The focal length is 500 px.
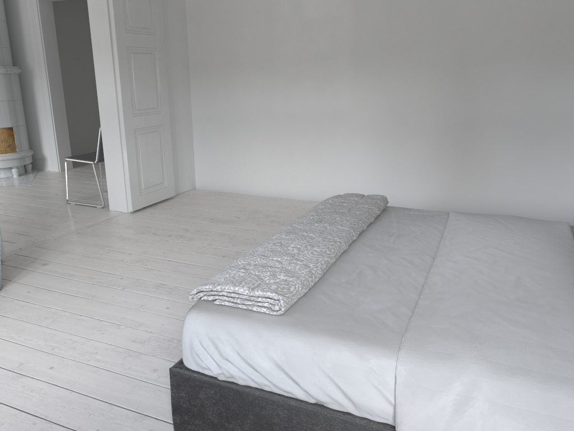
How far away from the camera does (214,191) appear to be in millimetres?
5496

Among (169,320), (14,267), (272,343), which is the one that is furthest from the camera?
(14,267)

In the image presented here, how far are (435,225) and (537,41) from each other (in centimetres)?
244

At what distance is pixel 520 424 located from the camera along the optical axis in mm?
1193

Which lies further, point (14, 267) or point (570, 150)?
point (570, 150)

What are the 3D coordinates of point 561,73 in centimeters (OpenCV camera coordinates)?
(219, -111, 396)

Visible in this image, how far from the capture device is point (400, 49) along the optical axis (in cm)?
440

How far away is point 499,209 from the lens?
14.4 ft

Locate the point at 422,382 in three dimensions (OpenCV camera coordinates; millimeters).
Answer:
(358, 444, 1310)

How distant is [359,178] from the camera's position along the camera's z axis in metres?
4.86

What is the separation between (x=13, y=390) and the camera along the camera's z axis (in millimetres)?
2074

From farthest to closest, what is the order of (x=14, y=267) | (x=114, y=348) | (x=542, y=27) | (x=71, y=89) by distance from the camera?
(x=71, y=89) → (x=542, y=27) → (x=14, y=267) → (x=114, y=348)

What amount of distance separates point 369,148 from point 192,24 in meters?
2.26

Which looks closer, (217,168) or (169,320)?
(169,320)

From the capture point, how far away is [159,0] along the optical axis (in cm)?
467

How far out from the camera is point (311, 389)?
1.45 m

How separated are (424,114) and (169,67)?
2550 millimetres

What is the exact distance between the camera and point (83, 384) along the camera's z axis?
2118mm

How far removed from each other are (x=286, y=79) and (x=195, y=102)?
1.10 m

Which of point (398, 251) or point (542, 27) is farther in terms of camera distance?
point (542, 27)

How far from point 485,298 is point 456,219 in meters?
0.92

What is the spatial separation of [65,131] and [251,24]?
322cm

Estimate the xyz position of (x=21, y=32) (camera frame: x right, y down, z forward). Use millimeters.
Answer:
(-3344, -2277, 6264)
